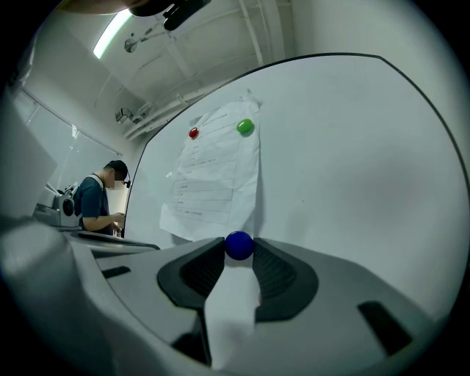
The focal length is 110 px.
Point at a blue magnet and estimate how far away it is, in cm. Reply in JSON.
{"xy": [239, 244], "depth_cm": 9.6}
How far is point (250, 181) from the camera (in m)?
0.144
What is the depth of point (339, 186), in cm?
9.4
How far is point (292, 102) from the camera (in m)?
0.150
